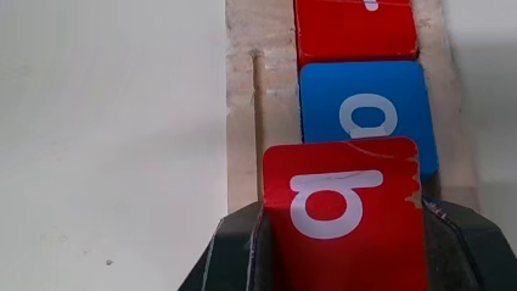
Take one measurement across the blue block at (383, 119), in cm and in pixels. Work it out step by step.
Actual size ≈ 3.2 cm
Edge pixels: (303, 123), (431, 118)
Size in the image = √((431 - 303)² + (123 - 118)²) = 128 px
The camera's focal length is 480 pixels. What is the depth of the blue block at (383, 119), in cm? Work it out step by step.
Depth = focal length × actual size / size in the image = 480 × 3.2 / 128 = 12.0 cm
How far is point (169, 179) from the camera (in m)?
0.133
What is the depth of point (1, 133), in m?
0.137
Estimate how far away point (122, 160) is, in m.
0.135
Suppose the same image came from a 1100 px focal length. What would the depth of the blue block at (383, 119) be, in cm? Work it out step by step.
Depth = focal length × actual size / size in the image = 1100 × 3.2 / 128 = 27.5 cm
